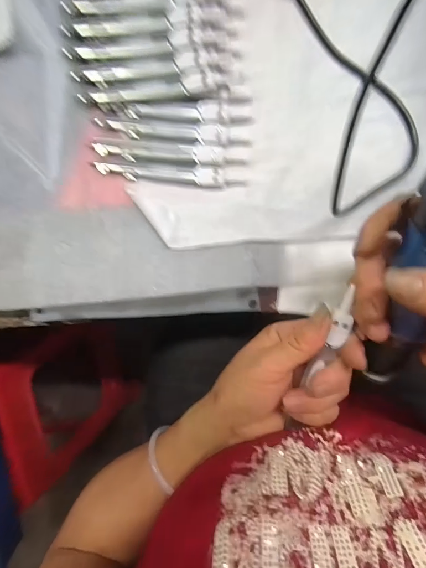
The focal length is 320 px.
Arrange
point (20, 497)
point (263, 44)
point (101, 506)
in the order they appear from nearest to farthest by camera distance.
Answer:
point (263, 44) → point (101, 506) → point (20, 497)

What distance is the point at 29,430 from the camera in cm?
57.3

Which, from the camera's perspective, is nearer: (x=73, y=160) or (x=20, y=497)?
(x=73, y=160)

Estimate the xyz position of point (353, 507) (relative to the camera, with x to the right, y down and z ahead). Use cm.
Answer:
(8.9, 14.1, 20.3)

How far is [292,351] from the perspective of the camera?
212mm

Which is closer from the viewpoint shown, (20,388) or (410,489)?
(410,489)

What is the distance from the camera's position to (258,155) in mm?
261

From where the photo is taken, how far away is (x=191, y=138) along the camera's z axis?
0.258 meters

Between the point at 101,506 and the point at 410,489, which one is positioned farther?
the point at 101,506

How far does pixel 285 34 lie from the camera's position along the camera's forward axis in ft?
0.804

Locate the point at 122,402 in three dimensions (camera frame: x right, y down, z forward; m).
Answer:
(-0.243, 0.319, 0.861)

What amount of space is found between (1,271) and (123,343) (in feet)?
1.997

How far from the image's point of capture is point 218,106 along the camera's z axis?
0.822ft

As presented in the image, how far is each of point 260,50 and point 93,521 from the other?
404 mm

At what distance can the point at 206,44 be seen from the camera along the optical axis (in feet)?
0.789

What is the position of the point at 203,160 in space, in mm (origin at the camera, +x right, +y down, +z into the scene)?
(-7, -100, 260)

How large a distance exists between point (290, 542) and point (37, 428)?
566mm

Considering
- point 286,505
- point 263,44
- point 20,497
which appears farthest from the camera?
point 20,497

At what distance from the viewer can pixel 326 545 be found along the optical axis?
7.45 inches

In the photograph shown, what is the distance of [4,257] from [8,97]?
13.3cm

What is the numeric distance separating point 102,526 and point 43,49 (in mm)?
391

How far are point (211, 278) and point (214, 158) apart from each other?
9.8 centimetres

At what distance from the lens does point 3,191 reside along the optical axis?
10.85 inches
